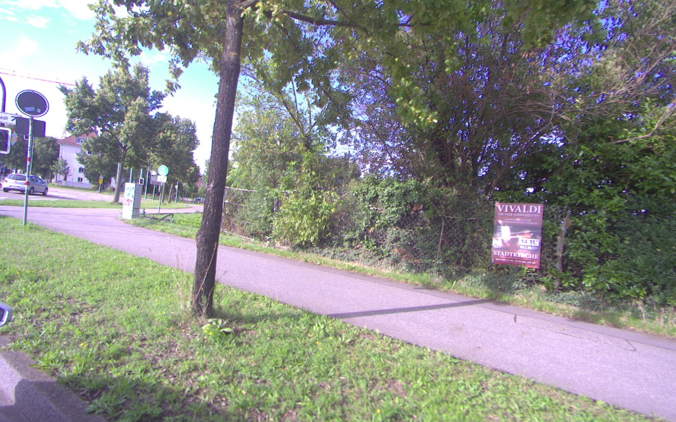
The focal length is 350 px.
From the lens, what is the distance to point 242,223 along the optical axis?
1374cm

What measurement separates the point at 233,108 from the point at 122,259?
4.33m

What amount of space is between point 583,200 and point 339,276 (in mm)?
4717

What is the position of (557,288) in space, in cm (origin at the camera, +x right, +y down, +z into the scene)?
(396, 119, 632)

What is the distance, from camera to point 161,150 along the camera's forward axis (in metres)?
23.8

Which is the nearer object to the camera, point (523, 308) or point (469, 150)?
point (523, 308)

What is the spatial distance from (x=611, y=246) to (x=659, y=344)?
5.56 feet

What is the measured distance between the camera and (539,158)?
7.67 metres

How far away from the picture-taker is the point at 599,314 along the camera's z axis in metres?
5.86

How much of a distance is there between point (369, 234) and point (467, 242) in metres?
2.56

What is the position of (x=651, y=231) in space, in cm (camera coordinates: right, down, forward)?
(519, 18, 579)

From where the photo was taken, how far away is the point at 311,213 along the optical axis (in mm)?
8730

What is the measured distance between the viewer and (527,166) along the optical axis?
7.66m

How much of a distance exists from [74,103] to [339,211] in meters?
22.8

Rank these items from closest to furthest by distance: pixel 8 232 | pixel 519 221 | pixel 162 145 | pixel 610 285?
pixel 610 285
pixel 519 221
pixel 8 232
pixel 162 145

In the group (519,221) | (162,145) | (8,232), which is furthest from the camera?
(162,145)

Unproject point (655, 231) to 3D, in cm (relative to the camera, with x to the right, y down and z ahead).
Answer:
(518, 18, 570)

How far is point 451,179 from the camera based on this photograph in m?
7.45

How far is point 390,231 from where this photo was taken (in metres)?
8.09

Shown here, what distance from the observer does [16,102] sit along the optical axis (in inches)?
354

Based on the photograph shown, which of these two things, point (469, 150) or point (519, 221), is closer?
point (519, 221)

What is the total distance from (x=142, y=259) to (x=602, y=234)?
8.47 m

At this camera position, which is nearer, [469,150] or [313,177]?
[469,150]
